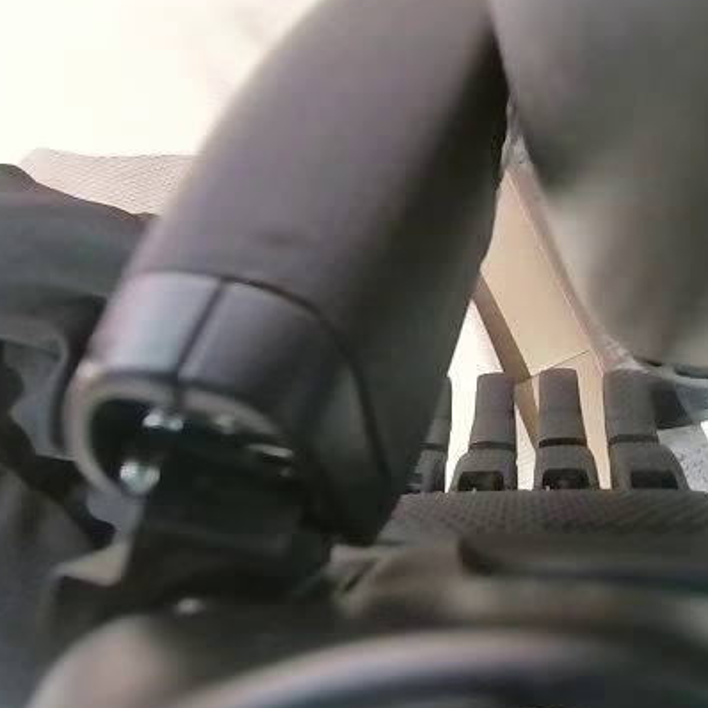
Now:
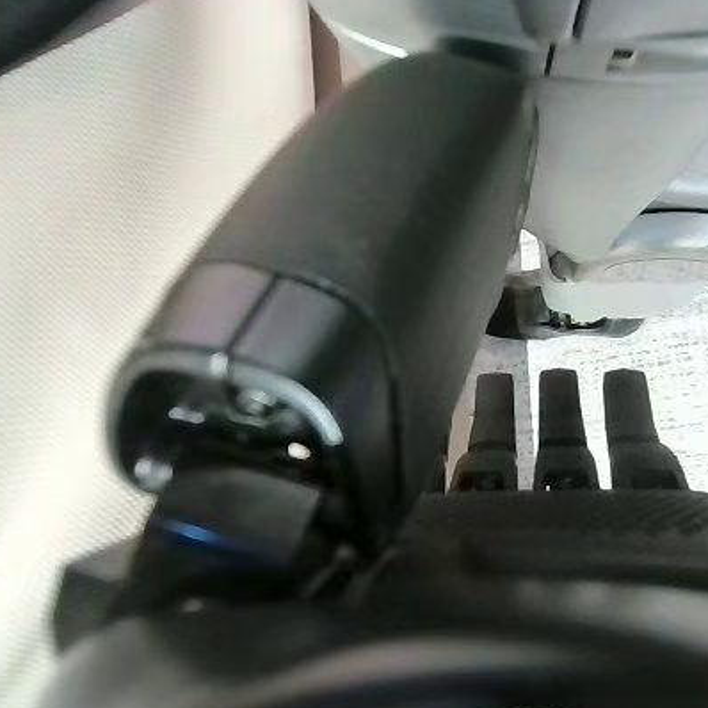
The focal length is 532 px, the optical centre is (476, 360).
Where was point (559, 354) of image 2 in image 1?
out of view
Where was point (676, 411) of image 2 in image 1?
out of view
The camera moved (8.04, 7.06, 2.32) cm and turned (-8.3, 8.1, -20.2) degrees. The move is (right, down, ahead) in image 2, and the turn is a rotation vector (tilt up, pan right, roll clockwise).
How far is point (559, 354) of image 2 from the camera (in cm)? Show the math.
Same point in image 1: out of view, so can't triangulate
Estimated depth ~ 60.3 cm
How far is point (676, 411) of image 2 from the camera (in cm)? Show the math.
Same point in image 1: out of view, so can't triangulate
Estimated depth ~ 57.3 cm
